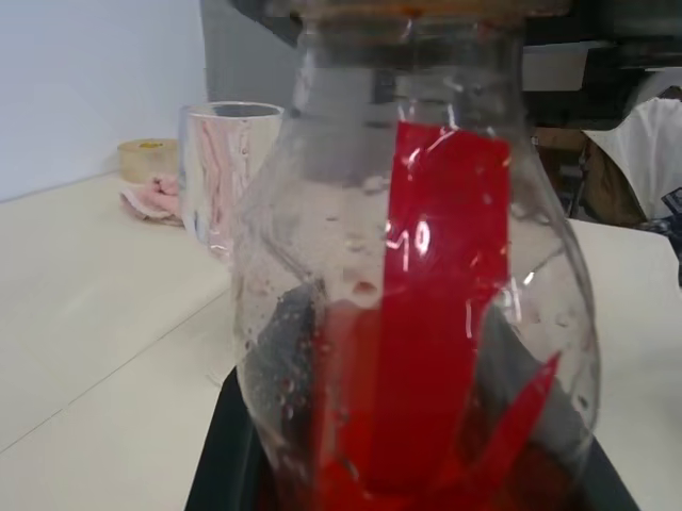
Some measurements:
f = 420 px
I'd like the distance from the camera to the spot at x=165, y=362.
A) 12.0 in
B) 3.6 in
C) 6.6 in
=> A) 12.0 in
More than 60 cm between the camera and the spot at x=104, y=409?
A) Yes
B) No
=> B) No
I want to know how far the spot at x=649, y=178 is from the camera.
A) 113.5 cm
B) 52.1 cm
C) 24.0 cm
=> A) 113.5 cm
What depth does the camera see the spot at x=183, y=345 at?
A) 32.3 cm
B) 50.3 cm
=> A) 32.3 cm
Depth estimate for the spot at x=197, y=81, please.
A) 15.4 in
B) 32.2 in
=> B) 32.2 in
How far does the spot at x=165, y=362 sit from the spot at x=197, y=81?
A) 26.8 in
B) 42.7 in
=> A) 26.8 in
